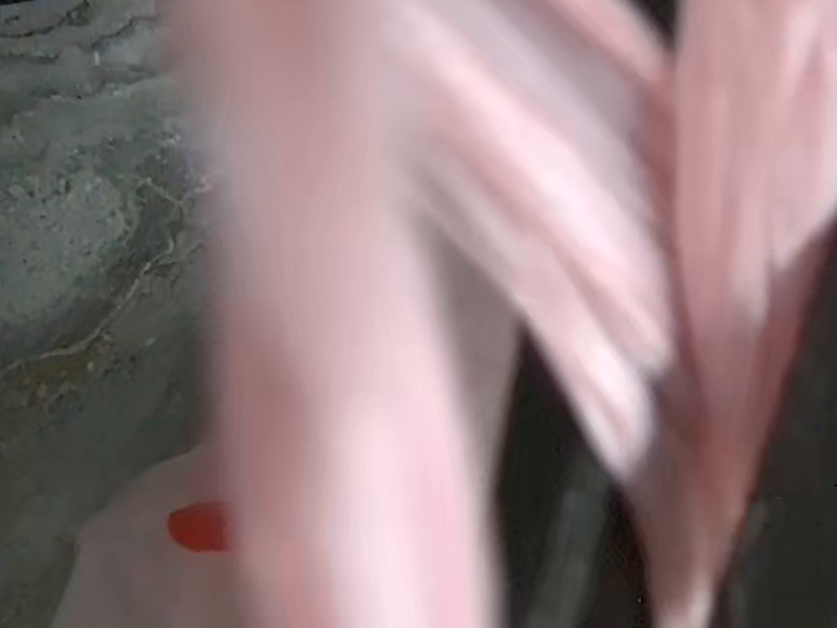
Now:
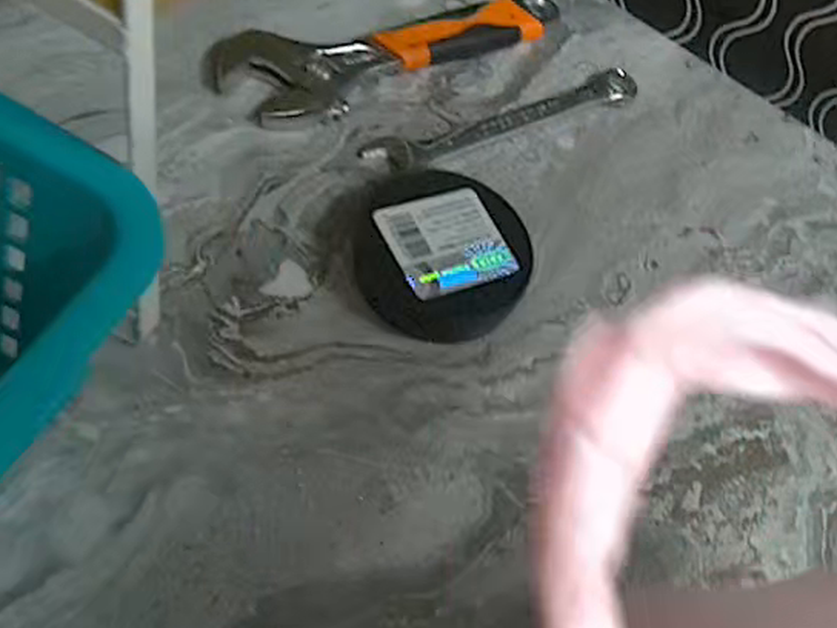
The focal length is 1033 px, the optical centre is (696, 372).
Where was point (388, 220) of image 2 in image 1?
out of view
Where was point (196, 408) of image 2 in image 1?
out of view
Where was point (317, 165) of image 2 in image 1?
out of view
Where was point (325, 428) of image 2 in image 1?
out of view
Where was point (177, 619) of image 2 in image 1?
out of view
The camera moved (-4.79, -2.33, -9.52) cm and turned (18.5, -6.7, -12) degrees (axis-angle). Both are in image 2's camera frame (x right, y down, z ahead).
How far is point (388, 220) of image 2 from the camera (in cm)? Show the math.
Match in image 1: out of view, so can't triangulate
Depth ≈ 47.4 cm
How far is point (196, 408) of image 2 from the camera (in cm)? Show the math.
Match in image 1: out of view, so can't triangulate
Depth ≈ 41.5 cm
